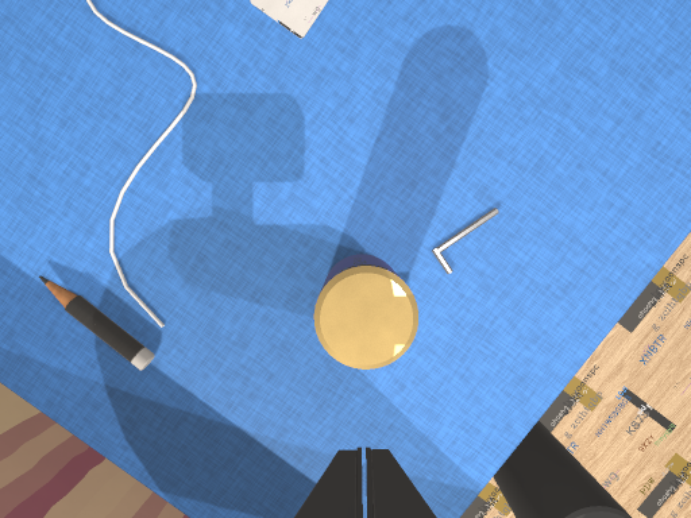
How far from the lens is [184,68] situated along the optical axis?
0.411 metres

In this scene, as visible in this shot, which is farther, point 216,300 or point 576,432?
point 576,432

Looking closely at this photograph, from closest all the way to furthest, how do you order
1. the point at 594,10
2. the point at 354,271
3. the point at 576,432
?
the point at 354,271 → the point at 594,10 → the point at 576,432

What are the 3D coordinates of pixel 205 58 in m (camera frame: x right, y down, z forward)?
(-0.118, -0.169, 0.412)

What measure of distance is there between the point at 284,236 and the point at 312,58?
152mm

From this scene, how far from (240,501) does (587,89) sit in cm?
46.8

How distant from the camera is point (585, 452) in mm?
1244

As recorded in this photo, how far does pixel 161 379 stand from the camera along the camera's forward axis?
433mm

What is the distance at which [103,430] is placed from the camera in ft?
1.434

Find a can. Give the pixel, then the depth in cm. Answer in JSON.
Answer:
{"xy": [365, 313], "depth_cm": 30.4}

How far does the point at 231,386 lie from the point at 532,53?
38.4 centimetres

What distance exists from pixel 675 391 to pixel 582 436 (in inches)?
10.10

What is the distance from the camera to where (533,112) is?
0.413m

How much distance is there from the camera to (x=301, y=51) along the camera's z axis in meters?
0.411

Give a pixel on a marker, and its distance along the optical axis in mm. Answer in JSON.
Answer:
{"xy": [101, 325], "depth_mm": 414}

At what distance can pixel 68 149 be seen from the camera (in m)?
0.419

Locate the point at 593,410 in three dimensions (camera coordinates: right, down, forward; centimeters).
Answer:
(62.5, 38.3, 123.6)

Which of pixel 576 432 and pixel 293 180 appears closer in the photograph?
pixel 293 180

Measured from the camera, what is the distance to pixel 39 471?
2.306 feet

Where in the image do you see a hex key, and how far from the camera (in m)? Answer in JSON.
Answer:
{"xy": [459, 236], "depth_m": 0.417}
